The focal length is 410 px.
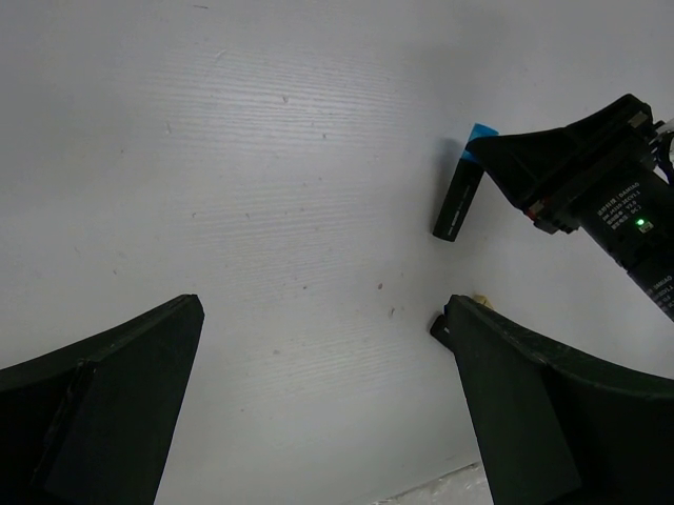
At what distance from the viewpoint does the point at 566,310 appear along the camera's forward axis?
18.70 inches

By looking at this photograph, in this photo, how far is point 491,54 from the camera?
1.294ft

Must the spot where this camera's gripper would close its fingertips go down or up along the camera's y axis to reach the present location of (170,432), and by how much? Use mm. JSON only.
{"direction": "down", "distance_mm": 37}

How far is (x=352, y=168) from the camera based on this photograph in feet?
1.12

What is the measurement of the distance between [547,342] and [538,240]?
388mm

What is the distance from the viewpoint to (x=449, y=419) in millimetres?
413

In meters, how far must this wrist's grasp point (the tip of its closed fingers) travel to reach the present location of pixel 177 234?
0.18

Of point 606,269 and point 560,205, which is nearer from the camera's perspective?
point 560,205

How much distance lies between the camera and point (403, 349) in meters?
0.38

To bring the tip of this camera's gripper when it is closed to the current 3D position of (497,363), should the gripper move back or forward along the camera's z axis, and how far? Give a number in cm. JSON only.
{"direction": "back", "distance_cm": 4.6}

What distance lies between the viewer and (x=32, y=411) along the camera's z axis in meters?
0.07

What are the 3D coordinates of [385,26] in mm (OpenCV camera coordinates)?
(39, -195, 344)

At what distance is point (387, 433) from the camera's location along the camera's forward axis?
0.38 m

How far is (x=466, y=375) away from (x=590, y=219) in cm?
21.5

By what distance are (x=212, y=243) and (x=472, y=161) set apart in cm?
22.6

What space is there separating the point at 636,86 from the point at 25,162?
0.62m

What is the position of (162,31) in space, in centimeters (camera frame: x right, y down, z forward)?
(-11.9, -15.2, 27.3)

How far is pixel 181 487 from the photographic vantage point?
306 mm

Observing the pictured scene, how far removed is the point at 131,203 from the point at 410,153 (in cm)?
22.9

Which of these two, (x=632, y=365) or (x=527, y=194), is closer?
(x=527, y=194)

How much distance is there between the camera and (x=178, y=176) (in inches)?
11.24

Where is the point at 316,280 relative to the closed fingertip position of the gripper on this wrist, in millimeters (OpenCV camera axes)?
(-13, 2, 188)

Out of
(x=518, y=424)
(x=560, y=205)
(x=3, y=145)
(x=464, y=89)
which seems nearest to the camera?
(x=518, y=424)

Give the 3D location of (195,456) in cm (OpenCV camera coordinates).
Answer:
(-10.9, 14.9, 30.8)

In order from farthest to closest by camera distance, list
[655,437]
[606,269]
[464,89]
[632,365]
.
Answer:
[632,365] > [606,269] > [464,89] > [655,437]

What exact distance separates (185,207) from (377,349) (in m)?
0.20

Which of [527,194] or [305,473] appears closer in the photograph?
[527,194]
